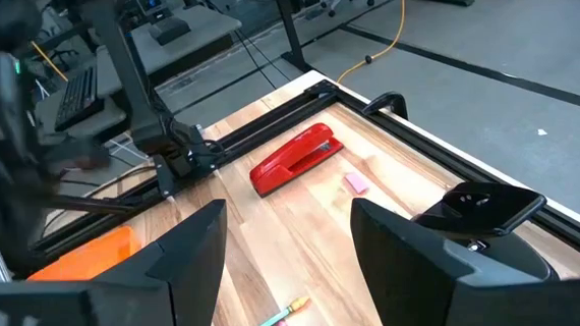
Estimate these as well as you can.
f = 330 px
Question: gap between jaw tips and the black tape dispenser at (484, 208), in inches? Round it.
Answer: approx 13 in

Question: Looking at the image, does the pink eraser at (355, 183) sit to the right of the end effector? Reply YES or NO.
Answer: YES

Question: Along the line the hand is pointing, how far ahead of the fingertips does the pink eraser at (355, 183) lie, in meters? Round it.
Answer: The pink eraser at (355, 183): 0.39 m.

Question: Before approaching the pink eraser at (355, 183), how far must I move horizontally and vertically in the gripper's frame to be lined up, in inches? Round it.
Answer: The sideways and vertical offset from the gripper's axis to the pink eraser at (355, 183) is 6 in to the right and 7 in down.

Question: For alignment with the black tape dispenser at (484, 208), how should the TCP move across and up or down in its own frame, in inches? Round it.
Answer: The gripper should go 9 in to the right and 5 in down.

